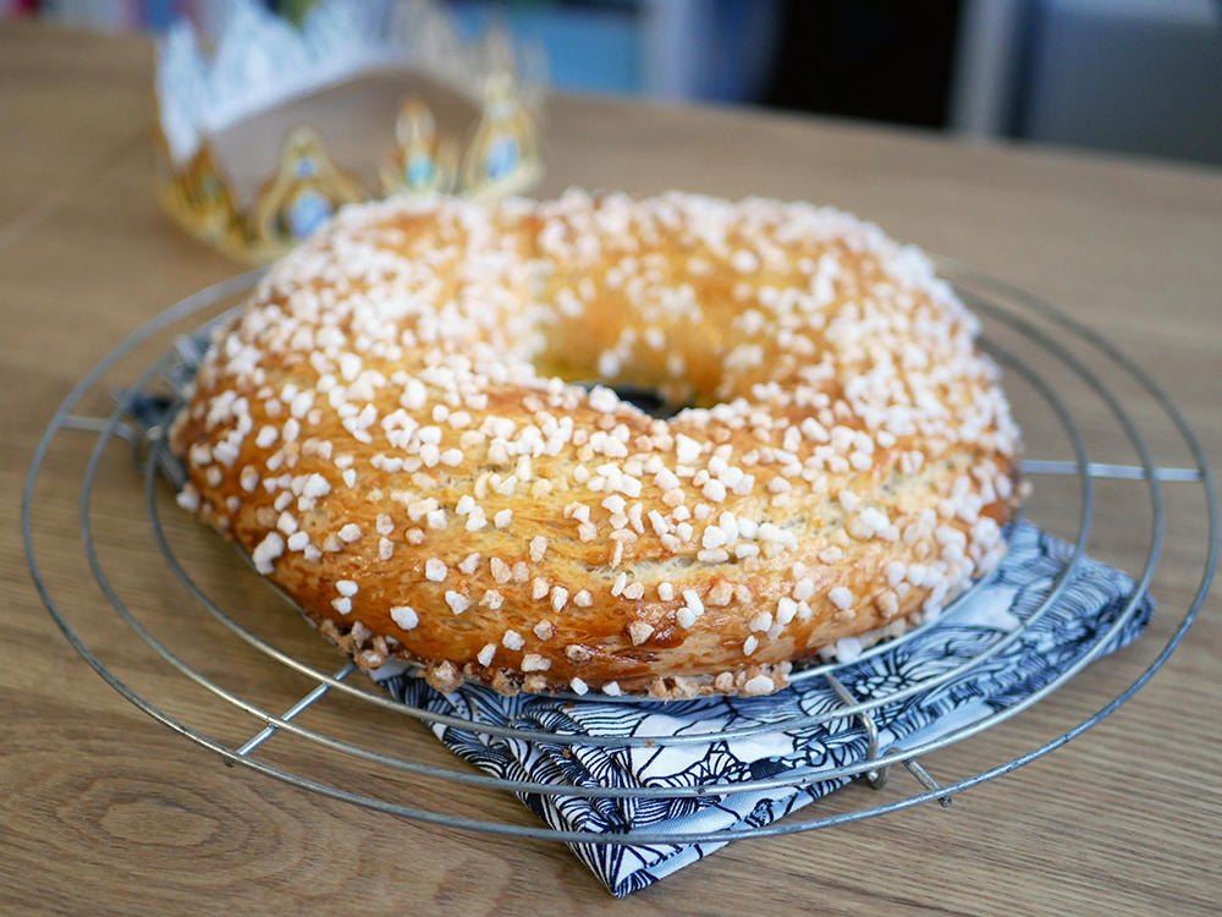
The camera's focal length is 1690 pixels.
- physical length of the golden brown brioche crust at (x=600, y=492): 230 millimeters.
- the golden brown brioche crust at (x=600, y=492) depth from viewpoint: 442 millimeters.
